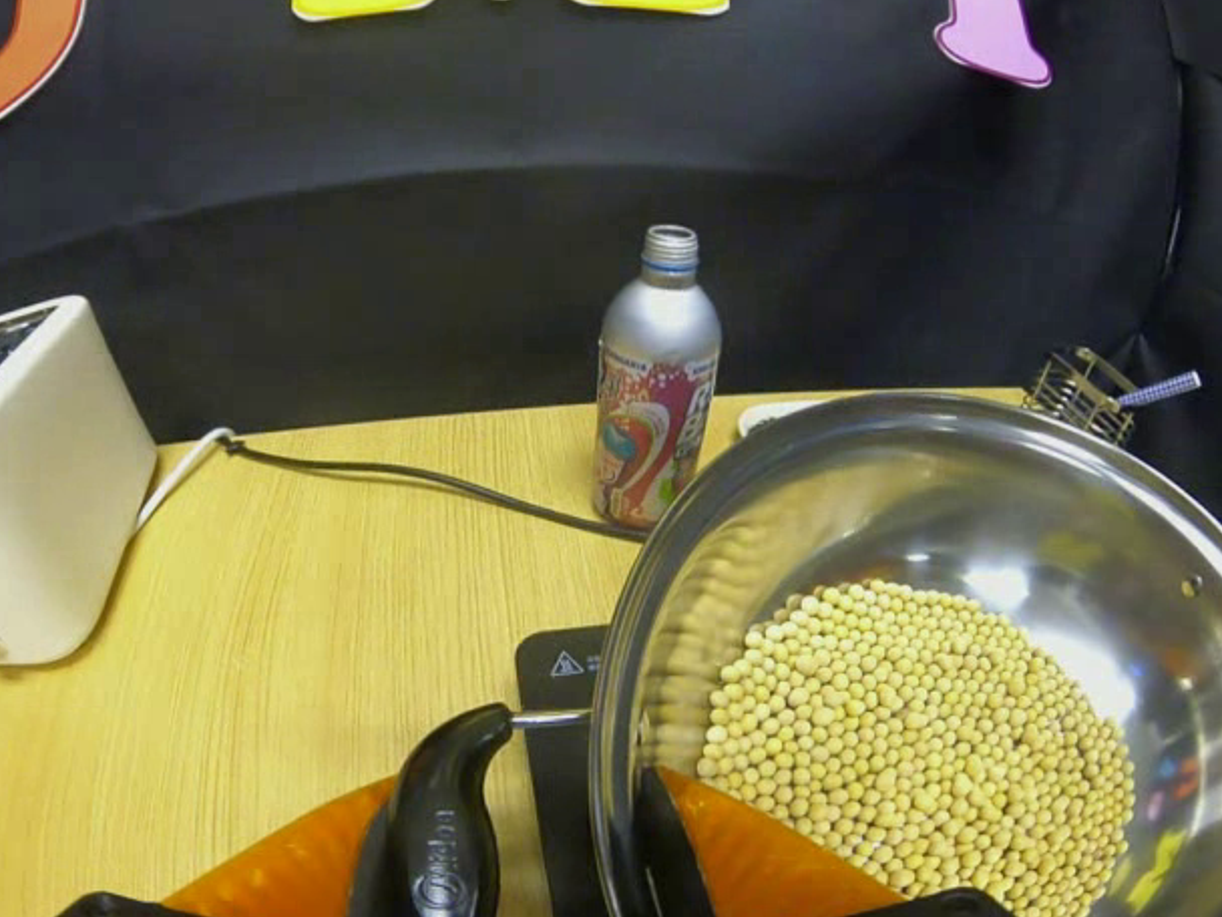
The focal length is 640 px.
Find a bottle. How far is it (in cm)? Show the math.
Position in the image: (656, 379)
Endpoints: (599, 377), (713, 380)
Apparent size = √((713 − 599)² + (380 − 377)²) = 114 px
Actual size ≈ 5.3 cm
Depth = focal length × actual size / apparent size = 640 × 5.3 / 114 = 29.8 cm
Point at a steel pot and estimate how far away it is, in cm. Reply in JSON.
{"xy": [995, 519], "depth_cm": 19.1}
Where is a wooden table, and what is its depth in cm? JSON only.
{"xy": [234, 680], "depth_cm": 27.5}
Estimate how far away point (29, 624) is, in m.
0.243
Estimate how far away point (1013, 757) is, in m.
0.147
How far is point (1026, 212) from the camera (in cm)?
47.2
